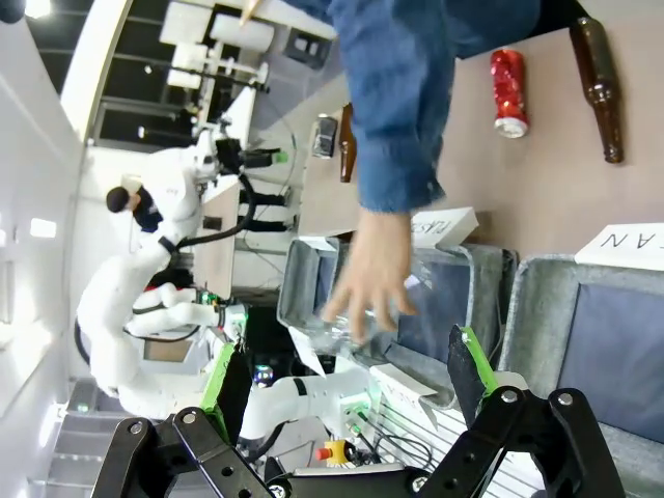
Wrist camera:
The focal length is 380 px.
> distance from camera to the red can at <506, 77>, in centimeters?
Roughly 46.2 cm.
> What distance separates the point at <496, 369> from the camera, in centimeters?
Roughly 47.0 cm.
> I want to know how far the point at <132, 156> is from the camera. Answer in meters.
Roughly 4.607 m.
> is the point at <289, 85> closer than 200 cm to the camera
Nope.
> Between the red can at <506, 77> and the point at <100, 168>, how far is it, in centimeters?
Roughly 529.7 cm.
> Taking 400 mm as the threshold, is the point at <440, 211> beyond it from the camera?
Yep.
